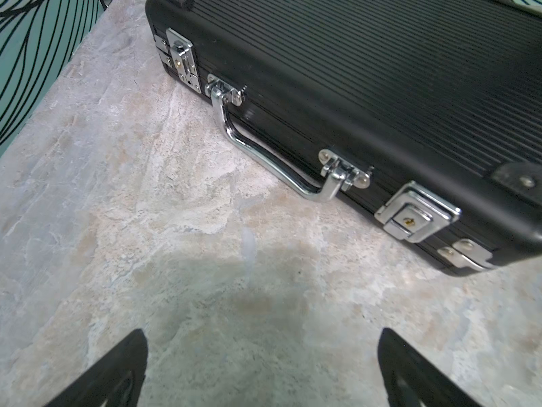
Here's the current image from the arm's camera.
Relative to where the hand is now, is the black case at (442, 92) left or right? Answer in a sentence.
With respect to the fingers, the black case at (442, 92) is located on the right.
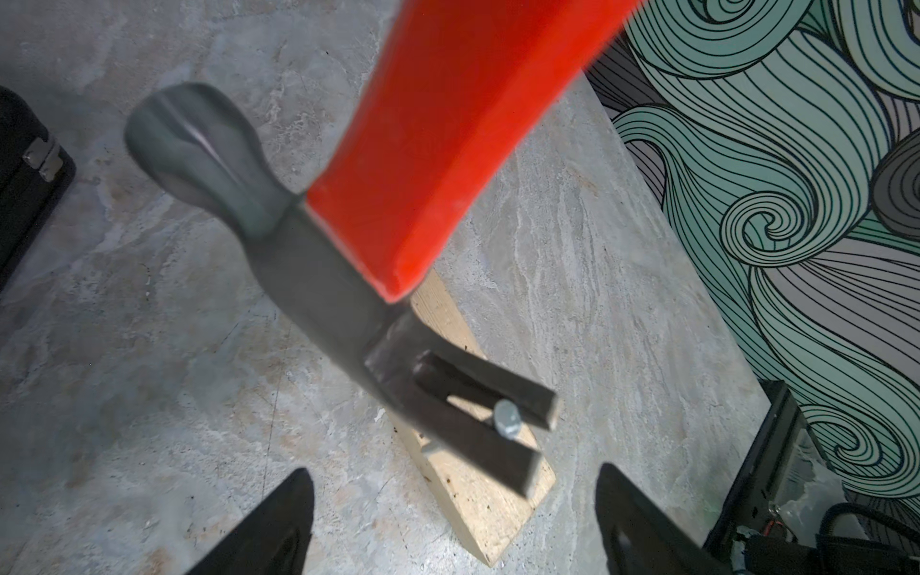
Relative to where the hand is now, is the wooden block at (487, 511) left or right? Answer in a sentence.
With respect to the fingers, the wooden block at (487, 511) is located on the right.
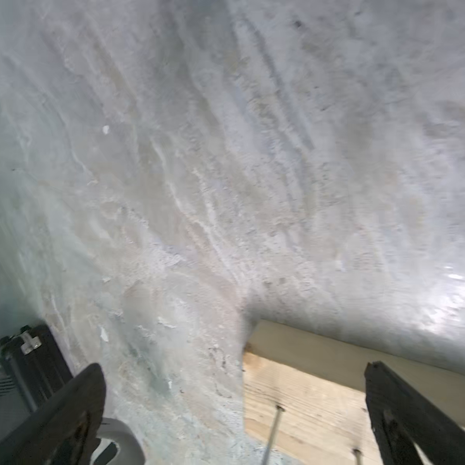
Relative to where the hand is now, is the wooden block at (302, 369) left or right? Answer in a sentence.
With respect to the fingers, the wooden block at (302, 369) is located on the right.
